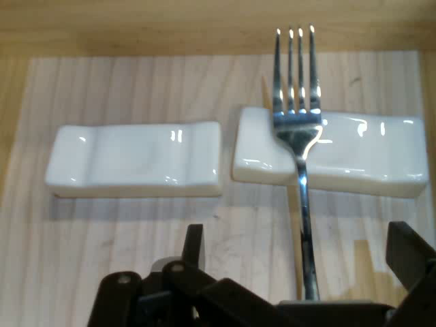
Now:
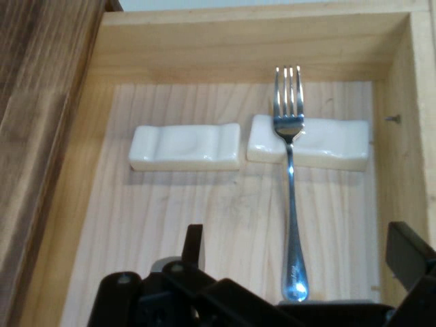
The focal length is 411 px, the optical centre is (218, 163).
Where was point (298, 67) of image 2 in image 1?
[311, 29]
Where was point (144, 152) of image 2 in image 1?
[72, 171]
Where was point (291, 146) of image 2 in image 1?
[302, 159]
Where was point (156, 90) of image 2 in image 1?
[91, 66]
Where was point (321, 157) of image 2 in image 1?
[350, 177]
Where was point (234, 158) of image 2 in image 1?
[214, 179]
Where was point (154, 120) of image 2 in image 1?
[90, 115]
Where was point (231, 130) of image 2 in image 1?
[207, 133]
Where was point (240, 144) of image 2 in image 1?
[221, 155]
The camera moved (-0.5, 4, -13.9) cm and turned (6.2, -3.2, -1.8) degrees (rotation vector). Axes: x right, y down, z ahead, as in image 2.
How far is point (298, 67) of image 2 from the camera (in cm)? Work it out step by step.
In image 1: (311, 29)
Lens distortion: small
Corrected for the turn = (311, 29) rotated by (-6.2, 3.2, 1.8) degrees = (336, 78)
Parallax in x = 336 - 298 = 38 px
Pixels from centre = 336 - 218 = 118 px
Depth = (focal length × move right - pixels from centre × move ahead) / parallax = (411 × (-0.5) - 118 × (-13.9)) / 38 = (-205.5 - (-1640.2)) / 38 = 1434.7 / 38 = 37.8 cm
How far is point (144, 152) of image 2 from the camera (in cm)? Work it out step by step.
In image 1: (72, 171)
Lens distortion: small
Corrected for the turn = (72, 171) rotated by (-6.2, 3.2, 1.8) degrees = (96, 211)
Parallax in y = 211 - 152 = 59 px
Pixels from centre = 211 - 163 = 48 px
Depth = (focal length × move down - pixels from centre × move ahead) / parallax = (411 × 4 - 48 × (-13.9)) / 59 = (1644 - (-667.2)) / 59 = 2311.2 / 59 = 39.2 cm
